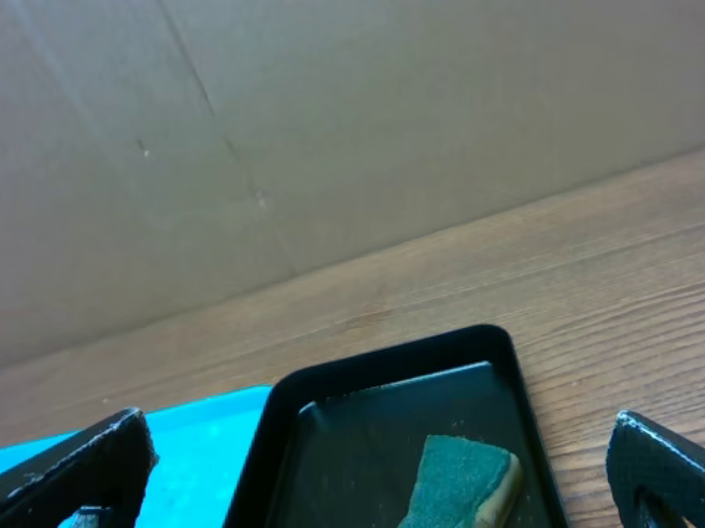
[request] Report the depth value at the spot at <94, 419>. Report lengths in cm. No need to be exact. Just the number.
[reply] 52
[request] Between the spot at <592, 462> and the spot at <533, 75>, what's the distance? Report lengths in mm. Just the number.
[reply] 416
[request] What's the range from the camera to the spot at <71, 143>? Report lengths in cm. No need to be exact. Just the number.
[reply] 58
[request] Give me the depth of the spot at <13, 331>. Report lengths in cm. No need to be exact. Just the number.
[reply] 74
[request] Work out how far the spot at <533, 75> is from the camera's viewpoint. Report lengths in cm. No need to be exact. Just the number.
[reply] 52
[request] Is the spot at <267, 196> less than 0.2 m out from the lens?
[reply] No.
